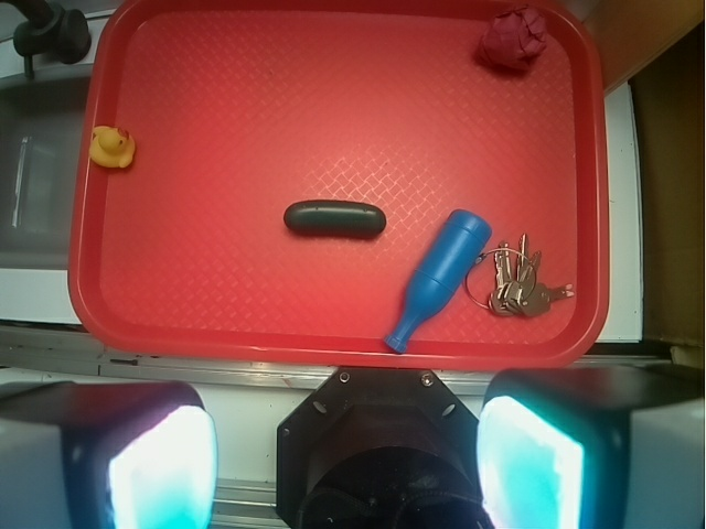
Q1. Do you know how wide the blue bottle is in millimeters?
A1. 31 mm

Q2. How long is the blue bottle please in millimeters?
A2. 110 mm

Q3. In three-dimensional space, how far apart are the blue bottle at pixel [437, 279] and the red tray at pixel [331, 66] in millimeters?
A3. 192 mm

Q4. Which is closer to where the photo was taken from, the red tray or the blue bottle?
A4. The blue bottle

